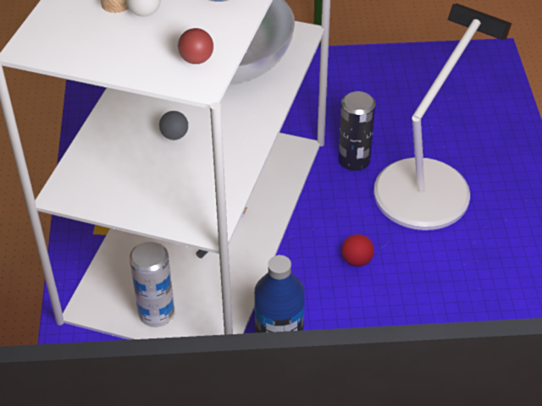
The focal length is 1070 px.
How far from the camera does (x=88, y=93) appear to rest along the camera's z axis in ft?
6.200

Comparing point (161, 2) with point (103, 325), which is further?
point (103, 325)

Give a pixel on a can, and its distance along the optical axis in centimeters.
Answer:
(152,283), 145.5 centimeters

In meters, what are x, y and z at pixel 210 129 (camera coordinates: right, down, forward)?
(-0.083, -0.100, 1.463)

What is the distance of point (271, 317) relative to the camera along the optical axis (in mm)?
1407

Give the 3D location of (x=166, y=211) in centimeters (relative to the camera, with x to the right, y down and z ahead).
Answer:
(-13.3, 1.1, 135.9)

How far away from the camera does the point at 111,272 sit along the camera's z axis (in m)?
1.601

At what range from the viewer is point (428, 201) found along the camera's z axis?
66.21 inches

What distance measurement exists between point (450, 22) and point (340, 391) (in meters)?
2.151

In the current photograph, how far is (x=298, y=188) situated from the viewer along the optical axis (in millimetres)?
1719

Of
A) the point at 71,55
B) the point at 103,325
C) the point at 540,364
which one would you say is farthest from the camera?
the point at 103,325

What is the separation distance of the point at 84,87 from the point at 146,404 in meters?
0.899

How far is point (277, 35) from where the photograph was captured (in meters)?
1.559

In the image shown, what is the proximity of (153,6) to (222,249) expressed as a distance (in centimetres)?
30.3

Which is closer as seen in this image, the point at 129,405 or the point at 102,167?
the point at 129,405

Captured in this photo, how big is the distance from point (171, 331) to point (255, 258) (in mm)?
180

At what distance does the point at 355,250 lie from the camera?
62.23 inches

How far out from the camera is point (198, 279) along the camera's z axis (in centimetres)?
159.1
